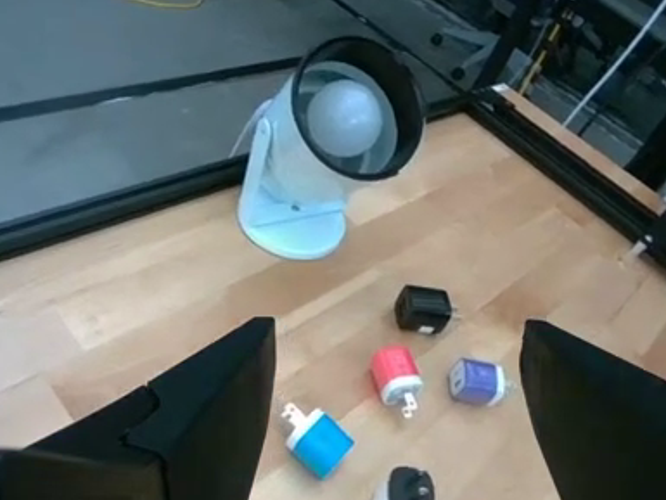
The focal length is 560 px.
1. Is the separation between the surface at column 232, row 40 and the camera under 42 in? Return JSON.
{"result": false}
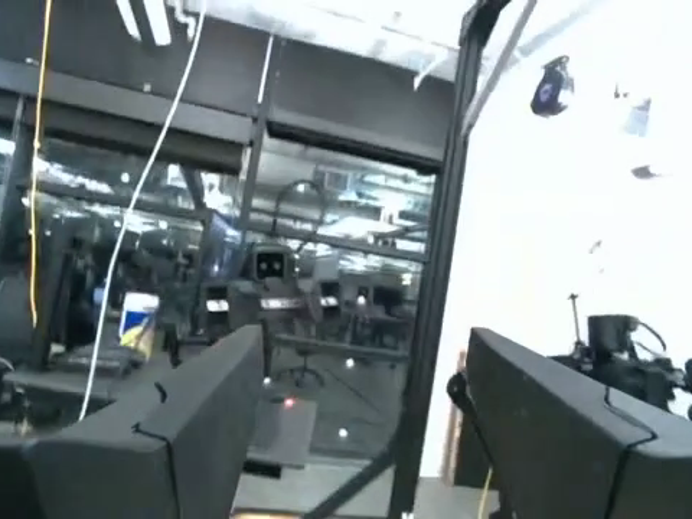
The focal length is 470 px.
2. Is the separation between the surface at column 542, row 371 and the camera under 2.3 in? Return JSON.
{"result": false}
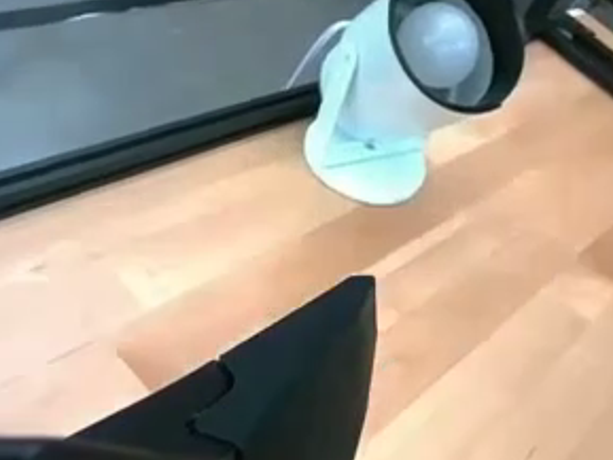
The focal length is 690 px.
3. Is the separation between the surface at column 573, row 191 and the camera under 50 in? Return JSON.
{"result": true}
